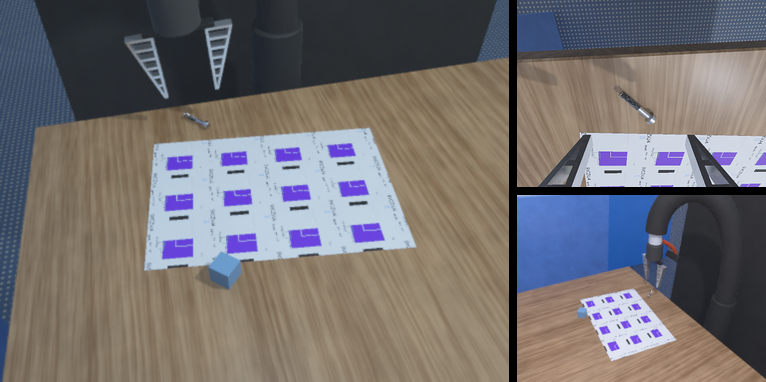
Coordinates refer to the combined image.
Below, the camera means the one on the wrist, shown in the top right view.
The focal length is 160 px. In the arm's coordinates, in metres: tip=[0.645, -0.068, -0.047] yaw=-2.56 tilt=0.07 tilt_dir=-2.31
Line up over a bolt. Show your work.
Bolt: at (648, 116)
Spot straight below the gripper: (635, 99)
Gap right in the image ≈ 0.012 m
Gap up in the image ≈ -0.014 m
Image right, in the arm's axes = (cos(yaw), sin(yaw)) = (cos(-2.56), sin(-2.56)) = (-0.836, -0.549)
Image up, in the arm's axes = (-sin(yaw), cos(yaw)) = (0.549, -0.836)
Move = gap right × image right + gap up × image up = 0.012 × (-0.836, -0.549) + (-0.014) × (0.549, -0.836) = (-0.018, 0.005) m
Goal = tip + move = (0.645, -0.068) + (-0.018, 0.005) = (0.627, -0.063) m
Length of the move = √((-0.018)² + 0.005²) = 0.019 m
Lined up before moving (within 0.02 m)? 0.019 < 0.02, so yes
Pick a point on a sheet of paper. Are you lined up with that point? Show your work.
Sheet of paper: at (670, 160)
Spot straight below the gripper: (635, 99)
Gap right in the image ≈ 0.045 m
Gap up in the image ≈ -0.092 m
Image right, in the arm's axes = (cos(yaw), sin(yaw)) = (cos(-2.56), sin(-2.56)) = (-0.836, -0.549)
Image up, in the arm's axes = (-sin(yaw), cos(yaw)) = (0.549, -0.836)
Move = gap right × image right + gap up × image up = 0.045 × (-0.836, -0.549) + (-0.092) × (0.549, -0.836) = (-0.088, 0.052) m
Goal = tip + move = (0.645, -0.068) + (-0.088, 0.052) = (0.557, -0.016) m
Length of the move = √((-0.088)² + 0.052²) = 0.102 m
Lined up (within 0.02 m)? 0.102 ≥ 0.02, so no
